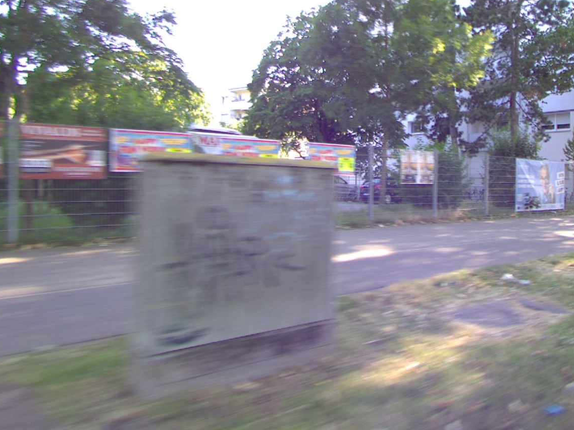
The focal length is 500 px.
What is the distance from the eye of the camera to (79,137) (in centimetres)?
868

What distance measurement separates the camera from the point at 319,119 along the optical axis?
36410 mm

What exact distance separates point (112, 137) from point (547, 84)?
2751 centimetres

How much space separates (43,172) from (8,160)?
48 centimetres

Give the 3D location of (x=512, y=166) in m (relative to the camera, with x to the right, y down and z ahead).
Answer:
(8.80, -1.78, 18.52)

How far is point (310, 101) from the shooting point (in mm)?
36157

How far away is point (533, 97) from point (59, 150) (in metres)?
28.7

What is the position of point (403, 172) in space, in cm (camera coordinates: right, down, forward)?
(309, -106, 1290)

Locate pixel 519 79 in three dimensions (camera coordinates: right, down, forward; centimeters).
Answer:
(1219, -684, 2465)

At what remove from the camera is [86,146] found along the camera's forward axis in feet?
28.6

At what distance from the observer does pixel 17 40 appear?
10862mm

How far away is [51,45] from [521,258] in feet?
30.0

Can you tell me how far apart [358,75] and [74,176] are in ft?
30.9

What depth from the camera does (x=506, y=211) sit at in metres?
15.7

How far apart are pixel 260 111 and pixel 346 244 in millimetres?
24111

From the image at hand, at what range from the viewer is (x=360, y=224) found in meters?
11.8

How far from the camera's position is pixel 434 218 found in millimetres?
13320

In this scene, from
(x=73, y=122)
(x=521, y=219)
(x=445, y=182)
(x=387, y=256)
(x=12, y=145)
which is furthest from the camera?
(x=445, y=182)

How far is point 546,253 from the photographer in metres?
7.68

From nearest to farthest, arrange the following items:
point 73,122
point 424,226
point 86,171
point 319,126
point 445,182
point 86,171 < point 73,122 < point 424,226 < point 445,182 < point 319,126

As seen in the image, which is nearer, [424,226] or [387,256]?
[387,256]

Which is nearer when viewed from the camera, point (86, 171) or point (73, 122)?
point (86, 171)

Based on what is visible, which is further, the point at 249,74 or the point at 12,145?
the point at 249,74
